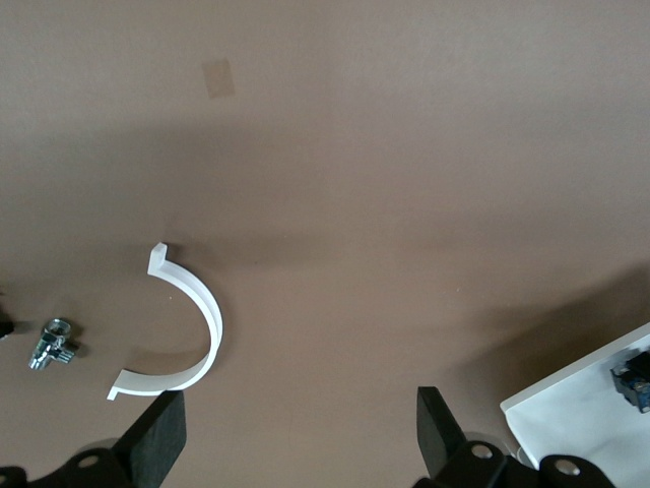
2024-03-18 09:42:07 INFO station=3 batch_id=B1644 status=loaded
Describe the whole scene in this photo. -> A plain tan surface fills most of the view, with a few items resting on it towards the lower part. Among them are a curved white piece, a shiny metal fitting and part of a white tray-like object with a dark item in it. Two black gripper fingers reach in from the bottom edge.
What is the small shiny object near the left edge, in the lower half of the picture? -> A chrome metal fitting
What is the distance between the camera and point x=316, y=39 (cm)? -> Approximately 33.2 centimetres.
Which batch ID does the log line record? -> The batch ID is B1644.
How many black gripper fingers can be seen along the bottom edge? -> There are two black gripper fingers.
